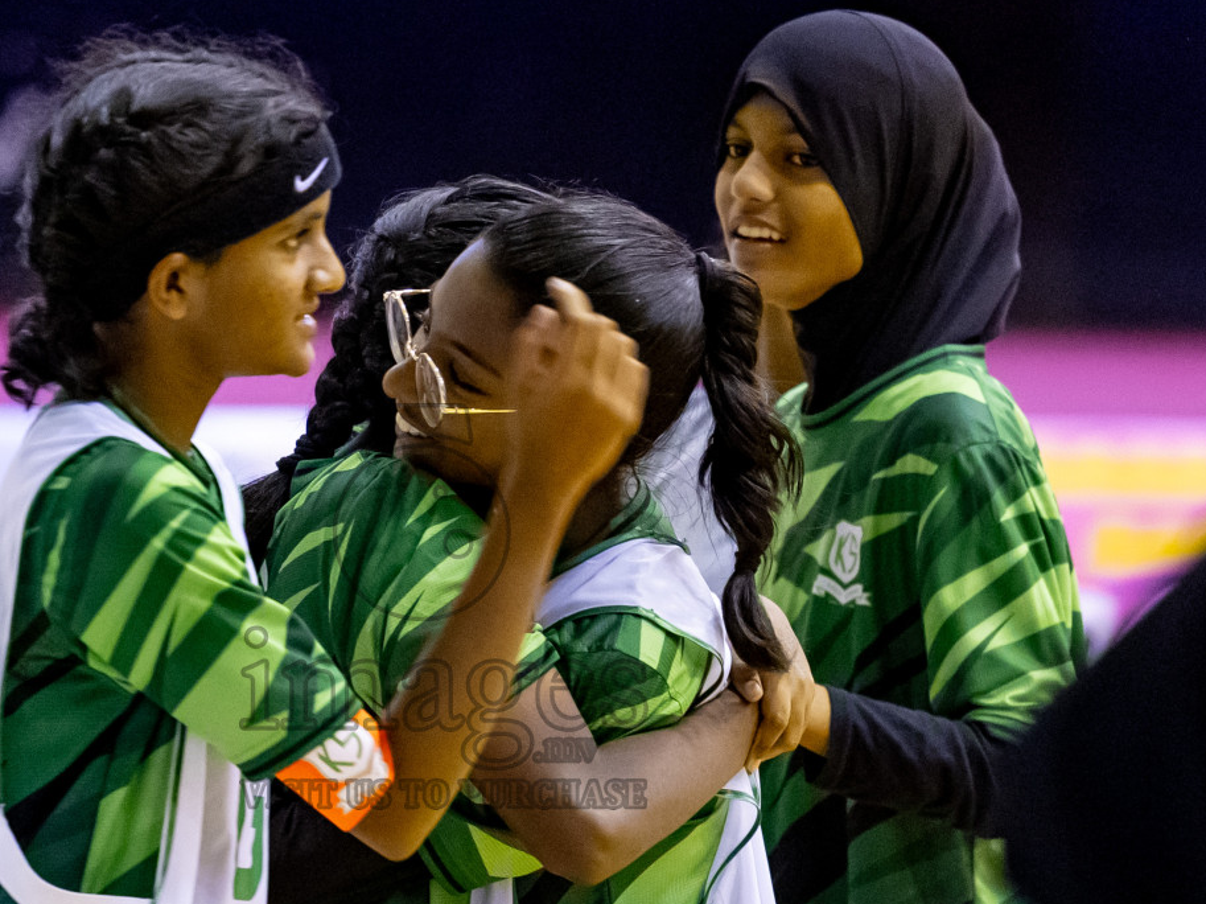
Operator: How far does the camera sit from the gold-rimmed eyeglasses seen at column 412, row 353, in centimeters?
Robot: It's 223.0 cm away.
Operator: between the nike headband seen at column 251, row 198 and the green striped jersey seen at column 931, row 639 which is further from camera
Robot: That's the green striped jersey.
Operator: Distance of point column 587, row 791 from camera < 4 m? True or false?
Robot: True
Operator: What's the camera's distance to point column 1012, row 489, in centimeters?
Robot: Estimated at 247.2 cm.
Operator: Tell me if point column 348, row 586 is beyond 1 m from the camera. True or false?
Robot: True
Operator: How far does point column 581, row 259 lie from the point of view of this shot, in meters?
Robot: I'd estimate 2.192 m.
